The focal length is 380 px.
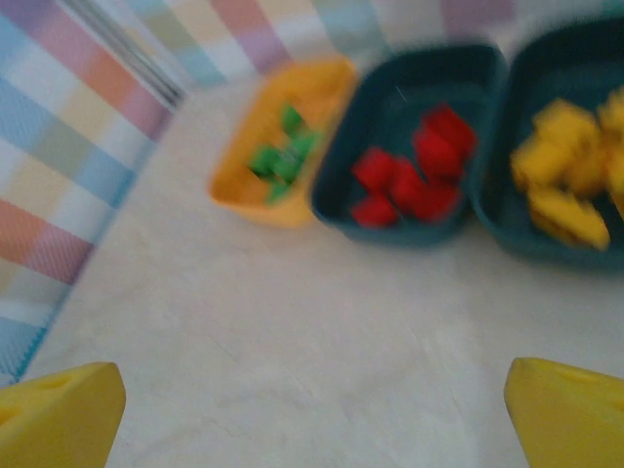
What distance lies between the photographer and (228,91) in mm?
751

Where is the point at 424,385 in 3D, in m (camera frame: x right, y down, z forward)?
(0.098, 0.132, 0.334)

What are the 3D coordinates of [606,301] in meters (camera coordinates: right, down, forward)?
(0.231, 0.053, 0.300)

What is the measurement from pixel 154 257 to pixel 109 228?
0.18 meters

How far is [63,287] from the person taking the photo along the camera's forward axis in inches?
28.44

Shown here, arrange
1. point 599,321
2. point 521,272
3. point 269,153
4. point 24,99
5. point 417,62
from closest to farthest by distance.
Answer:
point 599,321 < point 521,272 < point 417,62 < point 269,153 < point 24,99

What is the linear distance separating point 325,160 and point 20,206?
57.0 cm

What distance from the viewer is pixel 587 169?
322 millimetres

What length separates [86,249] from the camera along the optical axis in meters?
0.75

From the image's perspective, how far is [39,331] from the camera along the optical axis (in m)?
0.69

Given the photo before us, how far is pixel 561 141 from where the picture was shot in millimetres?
341

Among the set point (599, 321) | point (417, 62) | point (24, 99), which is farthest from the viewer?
point (24, 99)

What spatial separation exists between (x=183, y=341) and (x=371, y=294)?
259 millimetres

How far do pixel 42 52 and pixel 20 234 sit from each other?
0.32m

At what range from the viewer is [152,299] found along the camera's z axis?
1.846 feet

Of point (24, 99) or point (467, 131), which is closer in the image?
point (467, 131)

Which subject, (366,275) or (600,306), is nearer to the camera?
(600,306)

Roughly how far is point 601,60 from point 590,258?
0.755 ft

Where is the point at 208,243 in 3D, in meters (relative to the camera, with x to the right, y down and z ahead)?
(-0.152, 0.014, 0.562)

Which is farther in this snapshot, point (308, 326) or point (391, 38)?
point (391, 38)

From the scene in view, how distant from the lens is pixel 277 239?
49.8cm

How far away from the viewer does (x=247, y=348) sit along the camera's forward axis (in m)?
0.44

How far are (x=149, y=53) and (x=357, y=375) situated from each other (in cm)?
76.0
